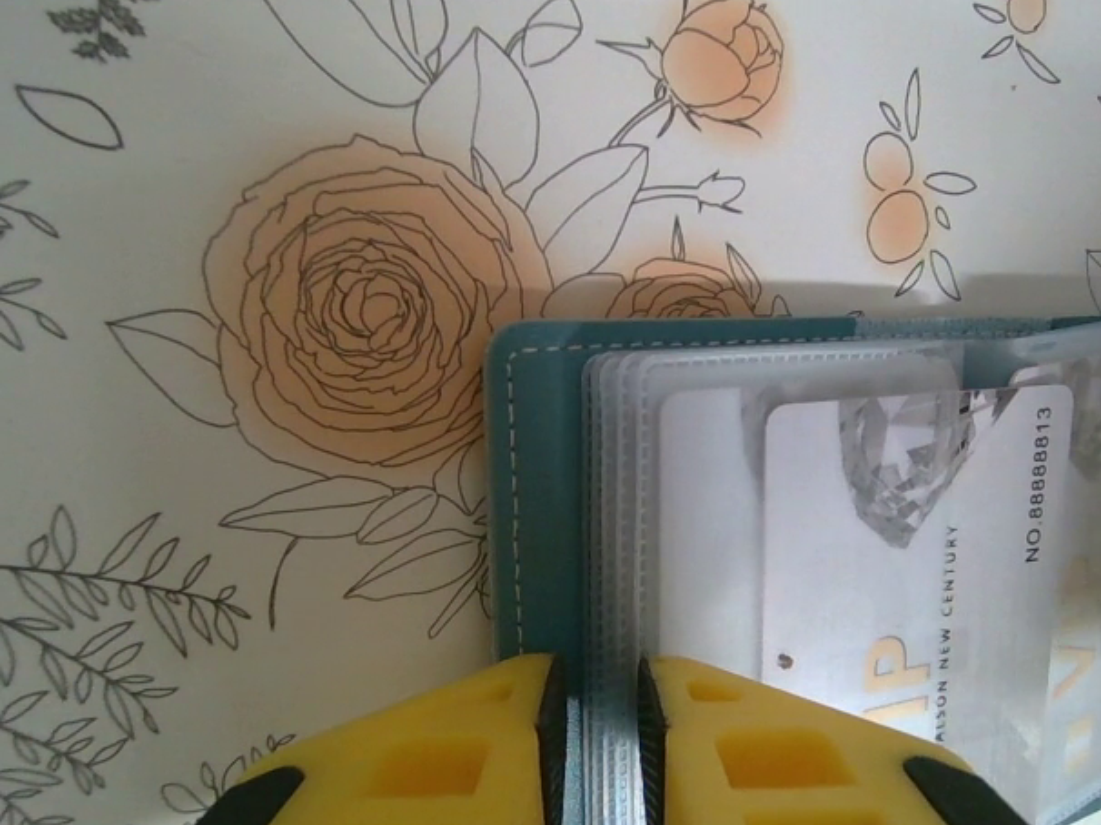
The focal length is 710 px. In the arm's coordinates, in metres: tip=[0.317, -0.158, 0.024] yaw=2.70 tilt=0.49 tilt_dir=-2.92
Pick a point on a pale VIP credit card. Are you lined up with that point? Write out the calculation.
Pale VIP credit card: at (909, 553)
Spot straight below the gripper: (601, 687)
Gap right in the image: about 0.048 m
Gap up in the image: about 0.014 m
Image right, in the arm's axes = (cos(yaw), sin(yaw)) = (cos(2.70), sin(2.70)) = (-0.904, 0.427)
Image up, in the arm's axes = (-sin(yaw), cos(yaw)) = (-0.427, -0.904)
Move = gap right * image right + gap up * image up = 0.048 * (-0.904, 0.427) + 0.014 * (-0.427, -0.904) = (-0.049, 0.008) m
Target = tip + move = (0.317, -0.158) + (-0.049, 0.008) = (0.268, -0.150) m
Length of the move = sqrt((-0.049)^2 + 0.008^2) = 0.050 m
Lined up (within 0.02 m)? 0.050 >= 0.02, so no
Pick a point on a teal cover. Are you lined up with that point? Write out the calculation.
Teal cover: at (542, 500)
Spot straight below the gripper: (601, 687)
Gap right in the image: about -0.007 m
Gap up in the image: about 0.026 m
Image right, in the arm's axes = (cos(yaw), sin(yaw)) = (cos(2.70), sin(2.70)) = (-0.904, 0.427)
Image up, in the arm's axes = (-sin(yaw), cos(yaw)) = (-0.427, -0.904)
Move = gap right * image right + gap up * image up = -0.007 * (-0.904, 0.427) + 0.026 * (-0.427, -0.904) = (-0.005, -0.026) m
Target = tip + move = (0.317, -0.158) + (-0.005, -0.026) = (0.312, -0.184) m
Length of the move = sqrt((-0.005)^2 + (-0.026)^2) = 0.026 m
Lined up (within 0.02 m)? 0.026 >= 0.02, so no
